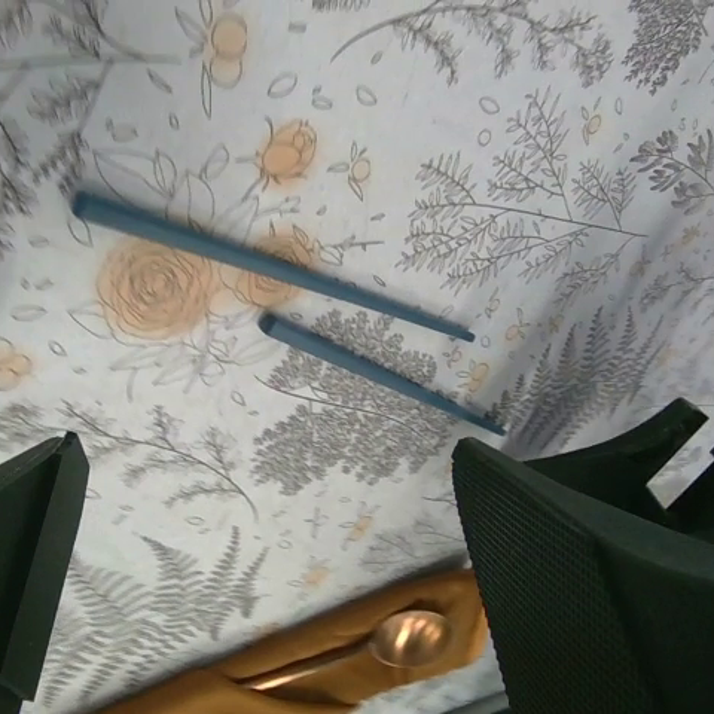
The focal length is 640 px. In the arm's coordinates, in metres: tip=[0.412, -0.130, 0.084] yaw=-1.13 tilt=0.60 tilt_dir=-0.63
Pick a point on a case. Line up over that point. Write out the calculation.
Case: at (345, 680)
Spot straight below the gripper: (148, 312)
Offset right in the picture ≈ 0.090 m
Offset up in the picture ≈ -0.277 m
Picture right, in the arm's axes = (cos(yaw), sin(yaw)) = (cos(-1.13), sin(-1.13)) = (0.427, -0.904)
Picture up, in the arm's axes = (-sin(yaw), cos(yaw)) = (0.904, 0.427)
Move = offset right × picture right + offset up × picture up = 0.090 × (0.427, -0.904) + (-0.277) × (0.904, 0.427) = (-0.212, -0.200) m
Goal = tip + move = (0.412, -0.130) + (-0.212, -0.200) = (0.200, -0.330) m
Distance to move = √((-0.212)² + (-0.200)²) = 0.291 m
Already lined up (within 0.02 m)? 0.291 ≥ 0.02, so no
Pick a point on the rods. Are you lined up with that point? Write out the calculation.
Rods: at (265, 265)
Spot straight below the gripper: (148, 312)
Offset right in the picture ≈ 0.040 m
Offset up in the picture ≈ 0.008 m
Picture right, in the arm's axes = (cos(yaw), sin(yaw)) = (cos(-1.13), sin(-1.13)) = (0.427, -0.904)
Picture up, in the arm's axes = (-sin(yaw), cos(yaw)) = (0.904, 0.427)
Move = offset right × picture right + offset up × picture up = 0.040 × (0.427, -0.904) + 0.008 × (0.904, 0.427) = (0.024, -0.033) m
Goal = tip + move = (0.412, -0.130) + (0.024, -0.033) = (0.436, -0.163) m
Distance to move = √(0.024² + (-0.033)²) = 0.041 m
Lined up (within 0.02 m)? 0.041 ≥ 0.02, so no
